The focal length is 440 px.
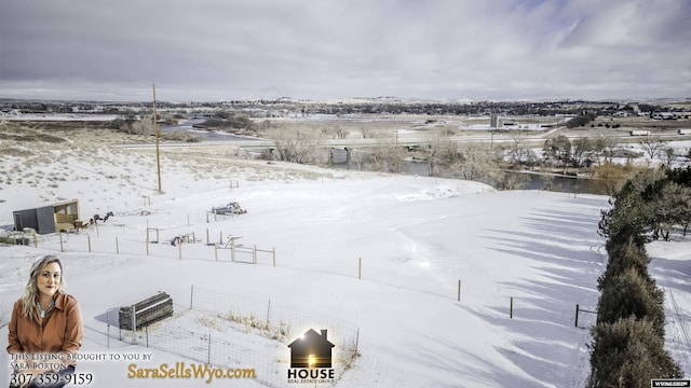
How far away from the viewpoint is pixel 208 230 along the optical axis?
2462 cm

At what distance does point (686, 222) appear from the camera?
972 inches

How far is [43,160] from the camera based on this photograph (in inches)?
1474

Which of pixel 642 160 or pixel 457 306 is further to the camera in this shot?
pixel 642 160

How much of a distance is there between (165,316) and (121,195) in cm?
2352

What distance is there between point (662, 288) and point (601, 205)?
23417 millimetres

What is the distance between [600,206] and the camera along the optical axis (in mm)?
38062

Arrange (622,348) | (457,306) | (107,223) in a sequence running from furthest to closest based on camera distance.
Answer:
1. (107,223)
2. (457,306)
3. (622,348)

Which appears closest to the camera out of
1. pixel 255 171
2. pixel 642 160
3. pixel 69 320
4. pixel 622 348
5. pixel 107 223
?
pixel 69 320

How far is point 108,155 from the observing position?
43.7 metres

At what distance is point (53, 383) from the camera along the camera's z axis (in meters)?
5.39

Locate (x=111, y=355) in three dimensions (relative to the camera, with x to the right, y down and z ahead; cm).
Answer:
(-507, 350, 964)

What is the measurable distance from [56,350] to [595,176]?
6821 cm

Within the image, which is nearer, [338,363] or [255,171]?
[338,363]

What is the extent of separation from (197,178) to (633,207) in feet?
109

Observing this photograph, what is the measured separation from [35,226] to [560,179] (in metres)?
70.1

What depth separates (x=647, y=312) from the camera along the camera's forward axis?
1149cm

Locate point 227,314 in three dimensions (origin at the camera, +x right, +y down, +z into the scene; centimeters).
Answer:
(-333, 339, 1251)

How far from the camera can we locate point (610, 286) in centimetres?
1377

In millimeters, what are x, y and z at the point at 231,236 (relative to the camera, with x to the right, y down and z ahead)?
(-5932, 2221, 23141)

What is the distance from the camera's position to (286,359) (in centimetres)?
1008

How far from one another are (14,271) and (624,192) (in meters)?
27.0

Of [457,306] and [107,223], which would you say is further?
[107,223]
